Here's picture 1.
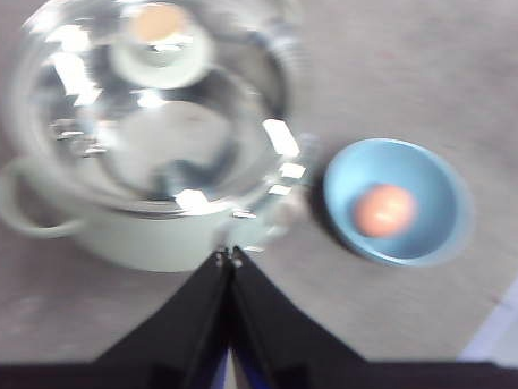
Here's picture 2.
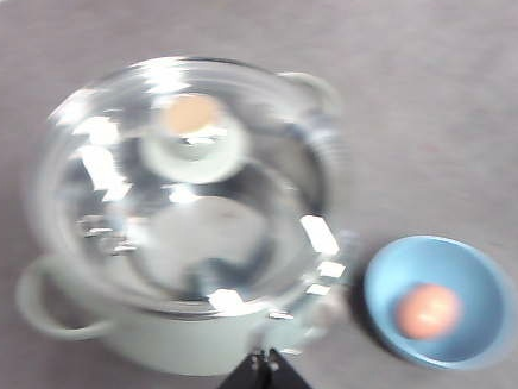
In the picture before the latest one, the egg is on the right.
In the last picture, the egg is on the right.
